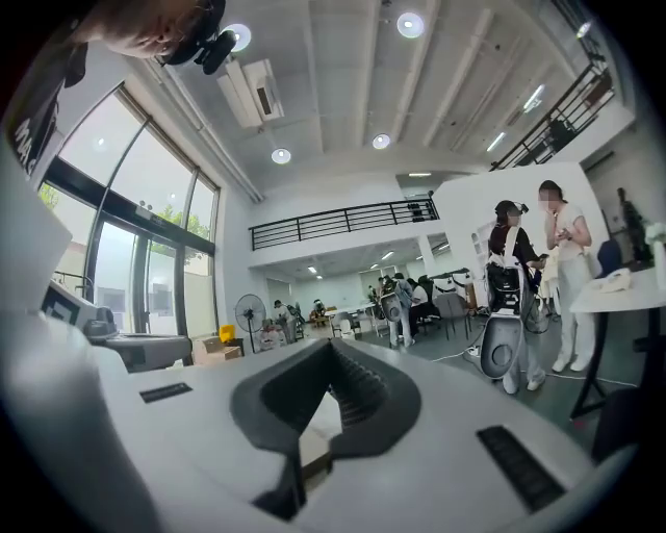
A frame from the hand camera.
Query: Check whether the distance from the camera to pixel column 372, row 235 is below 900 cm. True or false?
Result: True
